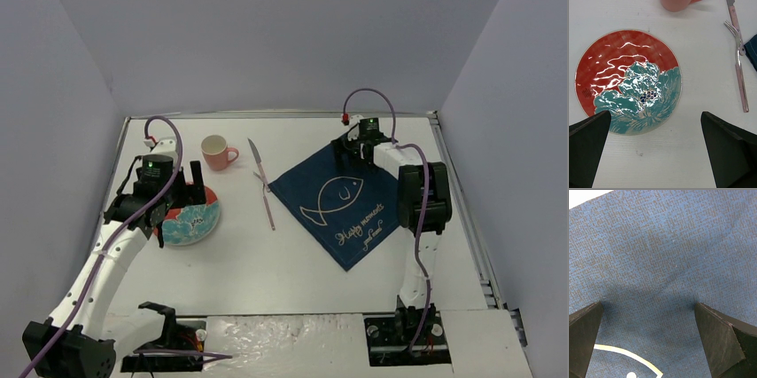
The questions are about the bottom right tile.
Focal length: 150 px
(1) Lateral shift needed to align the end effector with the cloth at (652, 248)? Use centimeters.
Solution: 0.5 cm right
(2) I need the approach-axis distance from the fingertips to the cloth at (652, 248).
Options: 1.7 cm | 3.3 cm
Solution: 3.3 cm
